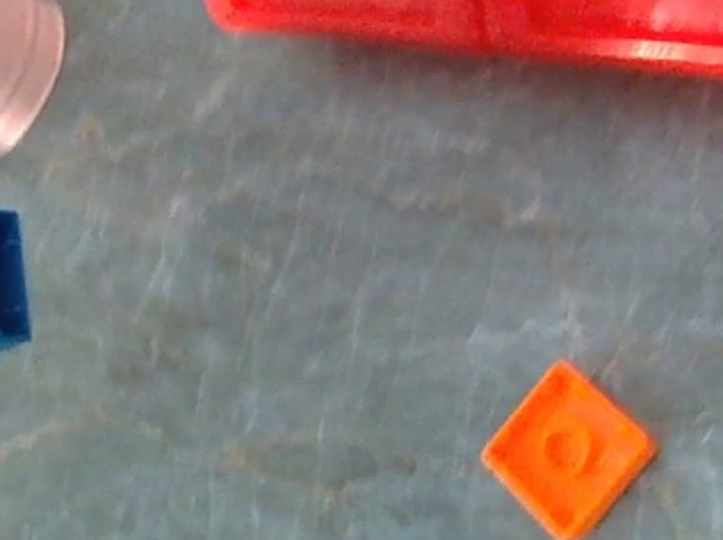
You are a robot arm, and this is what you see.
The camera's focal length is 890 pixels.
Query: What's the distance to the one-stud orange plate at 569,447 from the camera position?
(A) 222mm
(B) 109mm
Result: A
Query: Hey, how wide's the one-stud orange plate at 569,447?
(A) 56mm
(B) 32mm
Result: B
